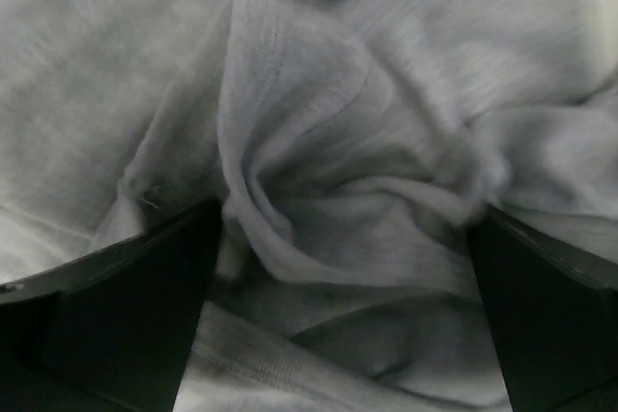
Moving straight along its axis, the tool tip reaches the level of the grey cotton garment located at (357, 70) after 0.9 cm.
